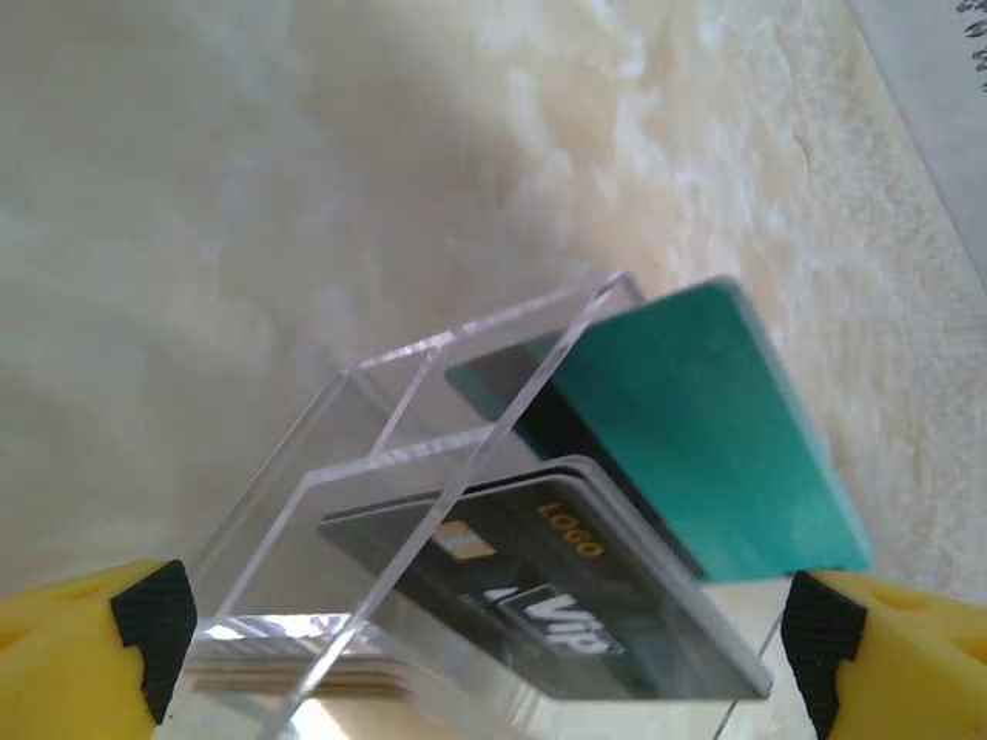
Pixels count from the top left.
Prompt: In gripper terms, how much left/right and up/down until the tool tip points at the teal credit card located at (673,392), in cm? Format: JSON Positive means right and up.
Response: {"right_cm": 3.3, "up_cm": 2.2}

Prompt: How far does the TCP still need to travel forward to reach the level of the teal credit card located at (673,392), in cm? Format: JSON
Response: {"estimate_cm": 2.6}

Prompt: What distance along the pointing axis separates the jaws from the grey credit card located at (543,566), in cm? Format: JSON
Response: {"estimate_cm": 1.1}

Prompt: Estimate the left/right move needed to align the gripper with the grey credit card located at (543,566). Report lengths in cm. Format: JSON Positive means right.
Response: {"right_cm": 1.0}

